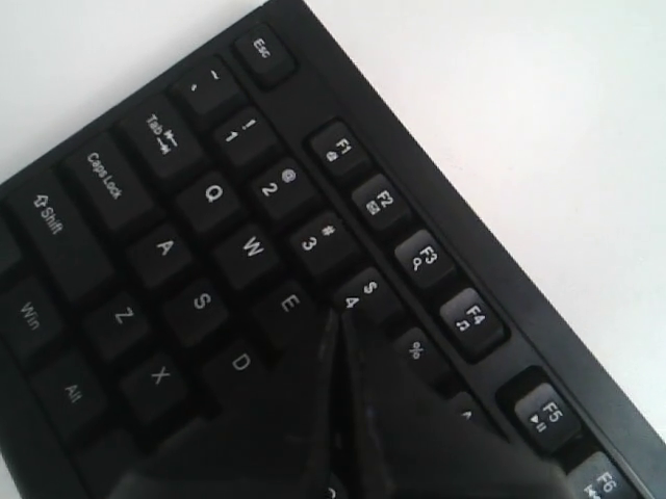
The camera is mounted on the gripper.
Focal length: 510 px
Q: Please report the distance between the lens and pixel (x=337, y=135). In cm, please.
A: 14.3cm
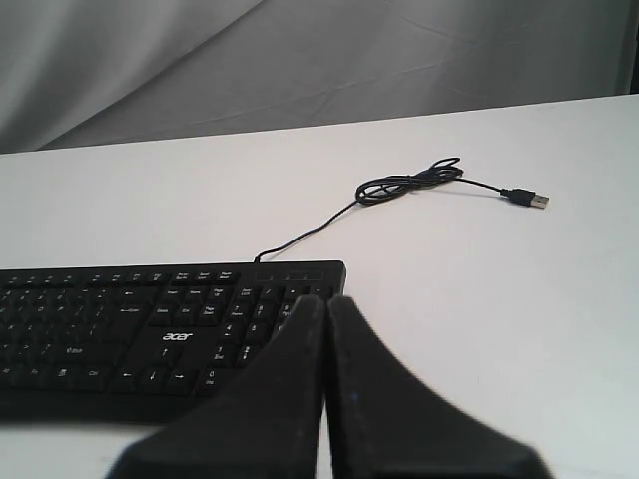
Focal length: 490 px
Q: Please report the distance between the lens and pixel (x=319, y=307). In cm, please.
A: 10.7cm
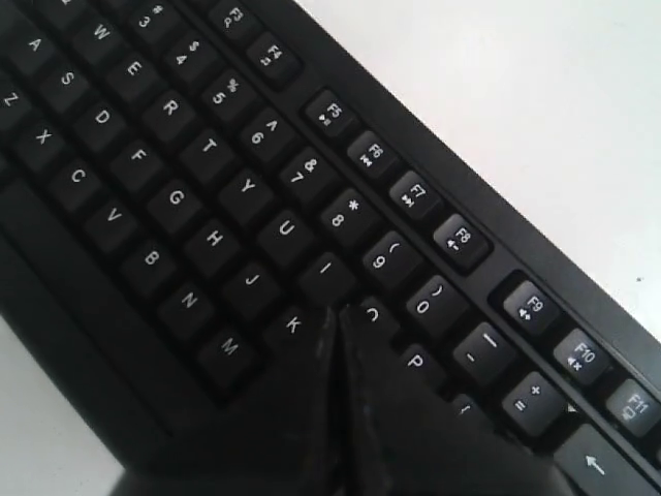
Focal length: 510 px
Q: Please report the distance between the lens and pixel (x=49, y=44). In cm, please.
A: 17.7cm
